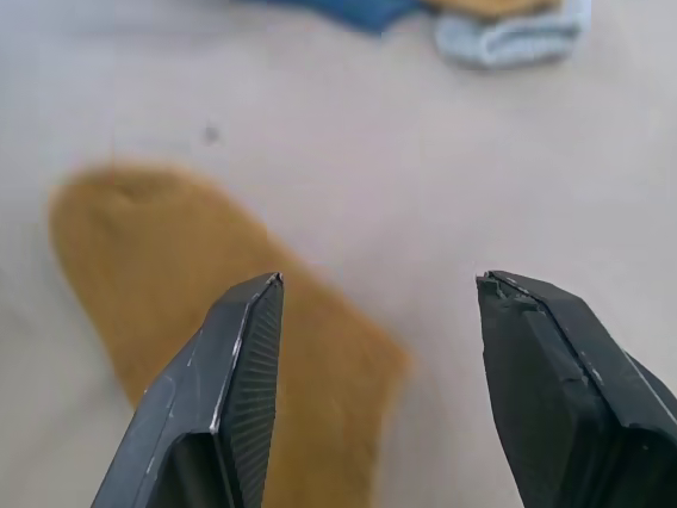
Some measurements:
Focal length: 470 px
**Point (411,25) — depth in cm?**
29.4

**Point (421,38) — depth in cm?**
28.8

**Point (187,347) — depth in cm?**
7.1

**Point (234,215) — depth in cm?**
18.4

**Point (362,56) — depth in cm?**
27.4

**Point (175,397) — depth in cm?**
6.3

